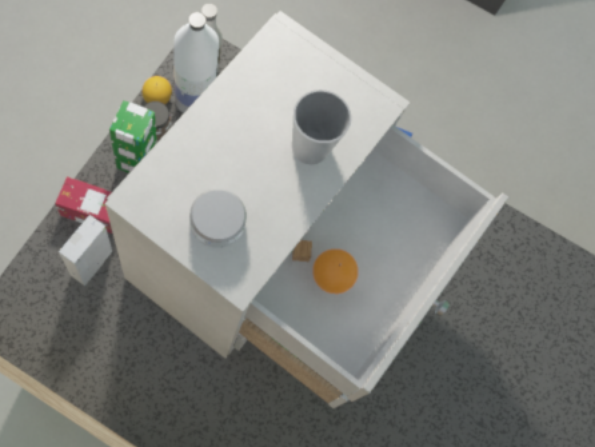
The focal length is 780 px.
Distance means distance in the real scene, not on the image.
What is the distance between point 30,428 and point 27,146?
2.943 feet

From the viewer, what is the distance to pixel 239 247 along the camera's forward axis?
46.41 inches

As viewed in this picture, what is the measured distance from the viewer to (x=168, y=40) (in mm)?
2676

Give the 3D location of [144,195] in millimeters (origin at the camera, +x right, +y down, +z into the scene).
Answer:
(-234, -43, 1183)

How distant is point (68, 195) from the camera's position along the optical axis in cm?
154.9

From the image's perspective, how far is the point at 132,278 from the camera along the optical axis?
152.9cm

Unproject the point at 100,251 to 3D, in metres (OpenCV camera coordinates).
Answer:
(-0.388, 0.055, 1.519)

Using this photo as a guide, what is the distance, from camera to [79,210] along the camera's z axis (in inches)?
60.74

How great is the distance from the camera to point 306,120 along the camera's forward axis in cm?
122.3

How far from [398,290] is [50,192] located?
147.4 centimetres

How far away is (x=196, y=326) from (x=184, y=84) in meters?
0.498

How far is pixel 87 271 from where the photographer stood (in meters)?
1.522

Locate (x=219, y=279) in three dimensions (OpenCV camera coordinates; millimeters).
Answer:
(-116, 83, 1158)

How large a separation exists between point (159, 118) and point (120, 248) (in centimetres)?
35.0

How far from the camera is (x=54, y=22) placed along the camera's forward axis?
8.655 feet

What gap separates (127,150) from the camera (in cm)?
154.4

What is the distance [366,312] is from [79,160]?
1.472m

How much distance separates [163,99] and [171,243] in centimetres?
60.6
